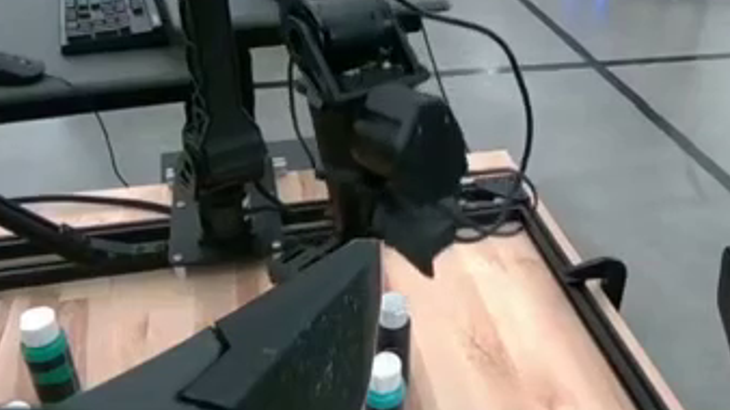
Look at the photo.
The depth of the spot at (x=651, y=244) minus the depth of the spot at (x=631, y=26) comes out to -169 cm.
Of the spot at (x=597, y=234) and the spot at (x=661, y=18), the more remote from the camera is the spot at (x=661, y=18).
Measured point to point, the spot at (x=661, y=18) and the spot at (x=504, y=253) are 379 cm apart.
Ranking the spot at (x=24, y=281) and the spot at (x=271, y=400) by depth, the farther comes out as the spot at (x=24, y=281).
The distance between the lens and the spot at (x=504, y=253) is 86 cm.
